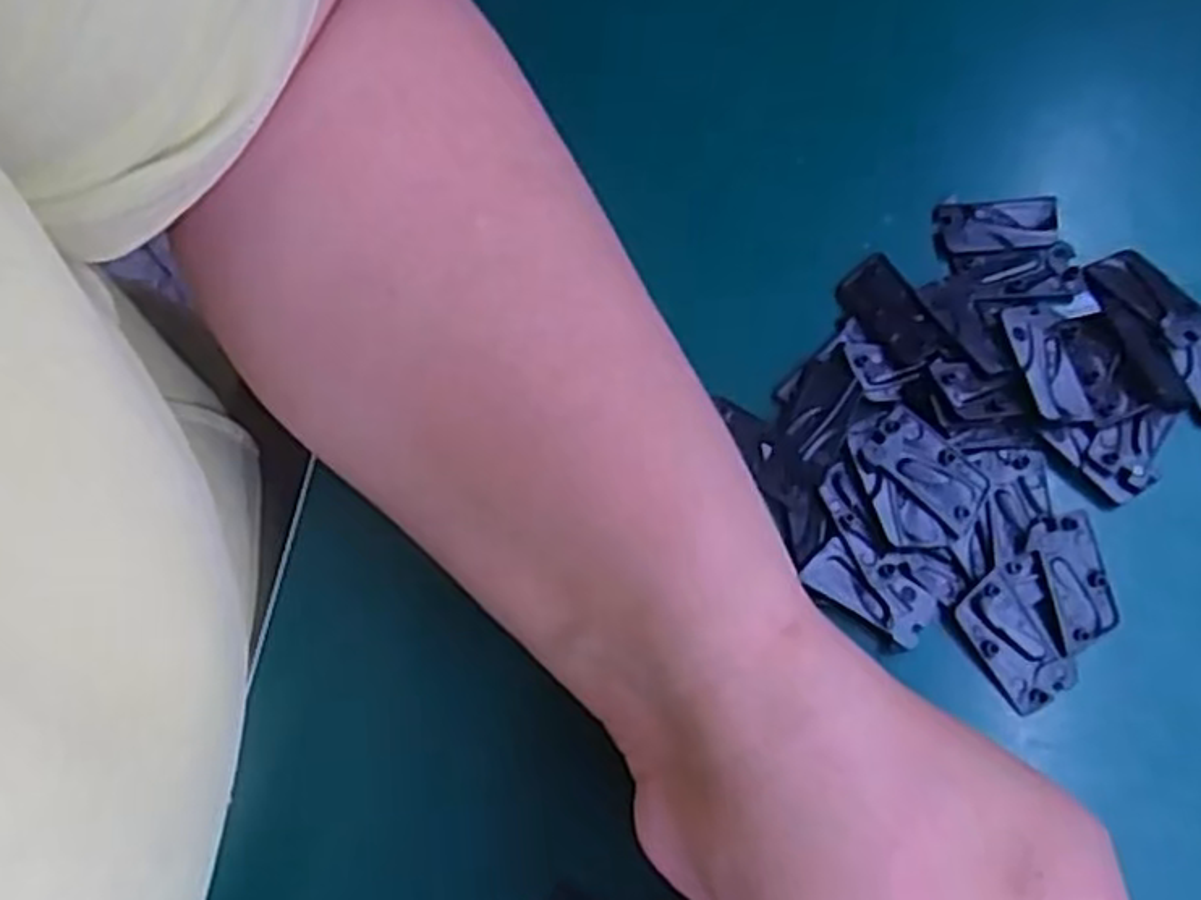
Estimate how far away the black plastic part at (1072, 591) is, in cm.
27.1
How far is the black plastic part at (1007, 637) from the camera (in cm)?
26.7
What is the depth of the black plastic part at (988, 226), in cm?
30.0
